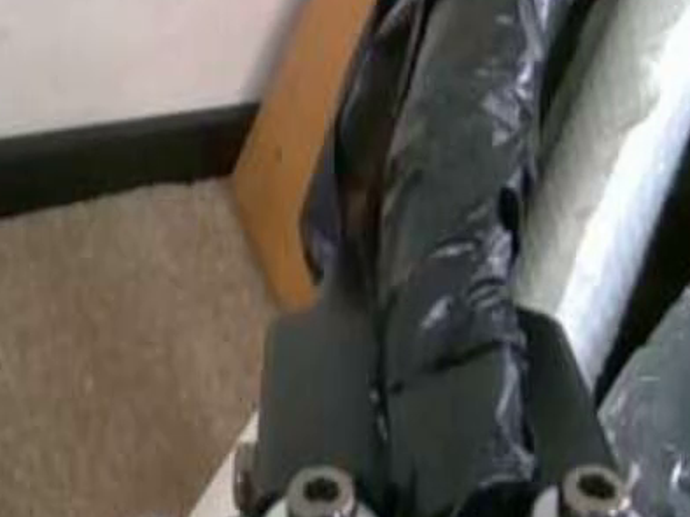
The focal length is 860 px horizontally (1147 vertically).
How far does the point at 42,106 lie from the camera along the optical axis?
1.708ft

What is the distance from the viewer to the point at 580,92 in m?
0.14

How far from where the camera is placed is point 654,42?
13.6 cm

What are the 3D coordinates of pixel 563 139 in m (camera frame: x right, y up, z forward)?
(0.035, 0.014, 0.138)

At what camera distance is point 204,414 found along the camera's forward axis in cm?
57.3

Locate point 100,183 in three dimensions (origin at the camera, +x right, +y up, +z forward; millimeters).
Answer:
(-170, 39, 590)

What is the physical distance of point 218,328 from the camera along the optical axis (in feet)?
2.00

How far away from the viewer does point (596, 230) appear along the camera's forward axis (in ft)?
0.43

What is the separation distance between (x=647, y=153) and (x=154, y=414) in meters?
0.46

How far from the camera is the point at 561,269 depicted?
131 mm

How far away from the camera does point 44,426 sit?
51.0 centimetres

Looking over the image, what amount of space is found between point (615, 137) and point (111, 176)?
1.652 feet

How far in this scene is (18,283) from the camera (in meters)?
0.54

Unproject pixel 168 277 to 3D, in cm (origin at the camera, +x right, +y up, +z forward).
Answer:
(-12.6, -1.0, 60.6)
